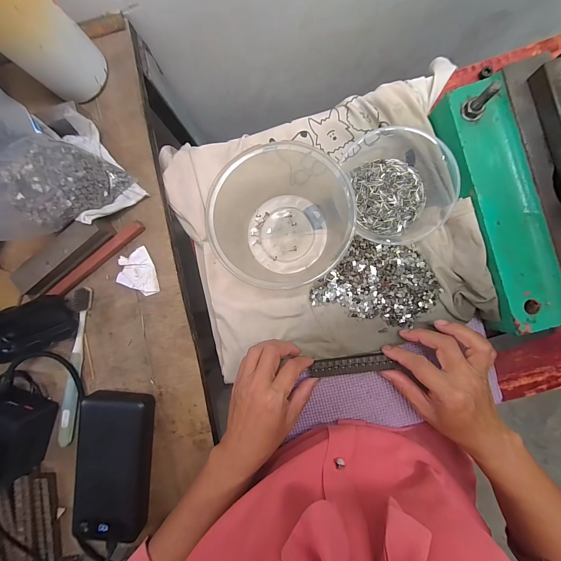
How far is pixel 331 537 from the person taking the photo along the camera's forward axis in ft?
0.59

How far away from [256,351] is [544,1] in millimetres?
678

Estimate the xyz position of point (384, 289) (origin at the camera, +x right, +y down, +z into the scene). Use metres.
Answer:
(0.120, 0.011, 0.309)

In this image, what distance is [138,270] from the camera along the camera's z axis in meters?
0.31

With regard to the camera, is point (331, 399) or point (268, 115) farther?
point (268, 115)

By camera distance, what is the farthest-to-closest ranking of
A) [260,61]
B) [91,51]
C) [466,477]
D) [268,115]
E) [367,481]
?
[268,115] → [260,61] → [466,477] → [91,51] → [367,481]

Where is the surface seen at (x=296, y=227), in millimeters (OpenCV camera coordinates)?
(20, -66, 337)

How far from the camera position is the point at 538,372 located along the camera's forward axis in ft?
1.03

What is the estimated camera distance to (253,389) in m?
0.27

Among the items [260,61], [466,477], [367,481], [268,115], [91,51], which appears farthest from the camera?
[268,115]

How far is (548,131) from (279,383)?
0.35m

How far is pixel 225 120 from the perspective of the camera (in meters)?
0.52

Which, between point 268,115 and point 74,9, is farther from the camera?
point 268,115

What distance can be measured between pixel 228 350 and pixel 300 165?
0.25 metres

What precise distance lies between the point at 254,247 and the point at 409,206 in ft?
0.62

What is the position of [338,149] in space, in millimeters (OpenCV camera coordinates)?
(72, -163, 336)

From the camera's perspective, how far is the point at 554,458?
3.242ft

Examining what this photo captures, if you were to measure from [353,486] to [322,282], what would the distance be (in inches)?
8.16

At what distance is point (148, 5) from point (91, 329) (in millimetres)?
380

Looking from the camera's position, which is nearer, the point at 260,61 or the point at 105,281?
the point at 105,281

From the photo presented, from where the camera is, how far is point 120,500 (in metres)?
0.29

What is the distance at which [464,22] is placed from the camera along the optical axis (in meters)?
0.42

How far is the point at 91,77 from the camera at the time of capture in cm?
30.0
